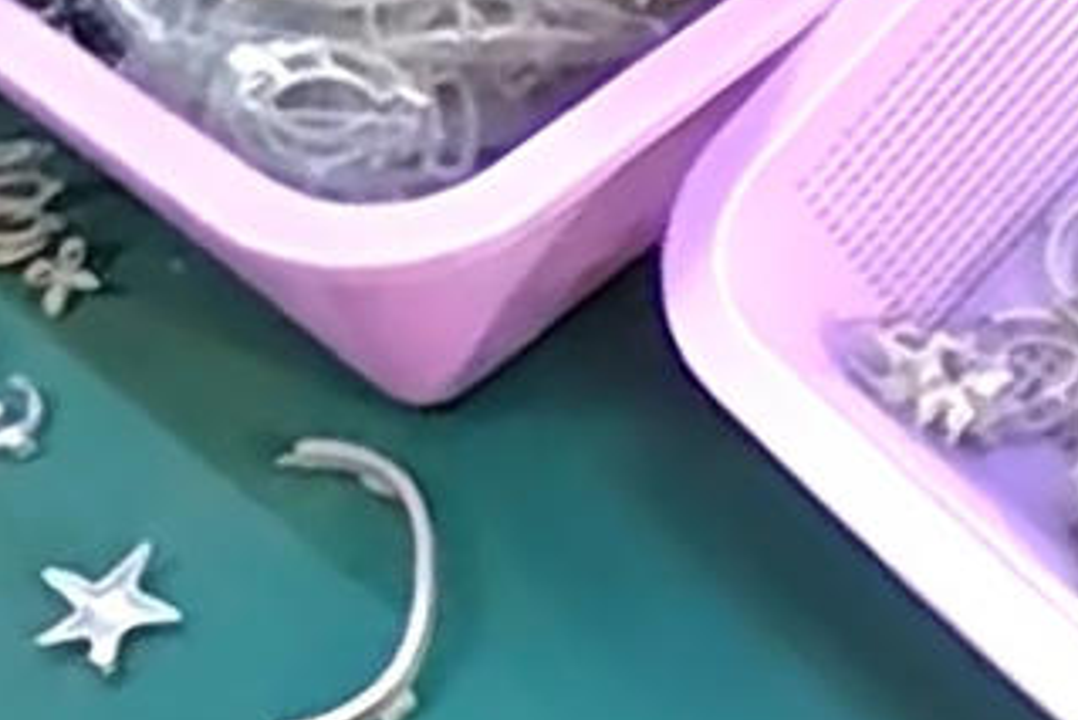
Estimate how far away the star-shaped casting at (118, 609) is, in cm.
38.9
